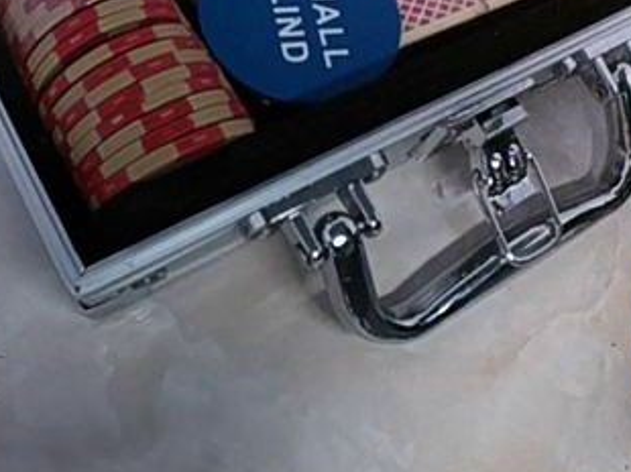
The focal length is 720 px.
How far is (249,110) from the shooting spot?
6.23 inches

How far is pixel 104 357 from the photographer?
160 mm

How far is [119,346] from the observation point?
0.161 meters

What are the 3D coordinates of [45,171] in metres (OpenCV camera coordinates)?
(-0.055, -0.013, 0.140)

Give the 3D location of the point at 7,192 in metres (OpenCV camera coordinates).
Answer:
(-0.076, -0.011, 0.167)

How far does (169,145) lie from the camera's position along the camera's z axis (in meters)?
0.131

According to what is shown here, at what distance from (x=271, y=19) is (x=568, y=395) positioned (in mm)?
122

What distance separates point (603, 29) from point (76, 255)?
0.472ft

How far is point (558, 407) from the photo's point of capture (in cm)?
18.0

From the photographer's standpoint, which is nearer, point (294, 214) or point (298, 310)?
point (294, 214)

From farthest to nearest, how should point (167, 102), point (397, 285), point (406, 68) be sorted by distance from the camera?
point (397, 285), point (406, 68), point (167, 102)

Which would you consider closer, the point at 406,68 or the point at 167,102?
the point at 167,102

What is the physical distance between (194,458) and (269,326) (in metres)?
0.036

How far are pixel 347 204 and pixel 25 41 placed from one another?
0.254ft

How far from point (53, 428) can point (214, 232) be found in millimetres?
60

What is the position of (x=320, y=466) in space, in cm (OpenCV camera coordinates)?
(0.2, 5.4, 16.3)

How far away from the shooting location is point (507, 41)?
0.166 m

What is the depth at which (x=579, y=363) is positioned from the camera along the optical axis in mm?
185

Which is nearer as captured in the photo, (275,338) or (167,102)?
(167,102)

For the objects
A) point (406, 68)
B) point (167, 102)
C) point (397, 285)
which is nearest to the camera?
point (167, 102)

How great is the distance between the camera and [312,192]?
14.8 centimetres

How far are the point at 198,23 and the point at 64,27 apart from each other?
0.110 feet

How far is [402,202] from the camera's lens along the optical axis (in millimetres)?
186
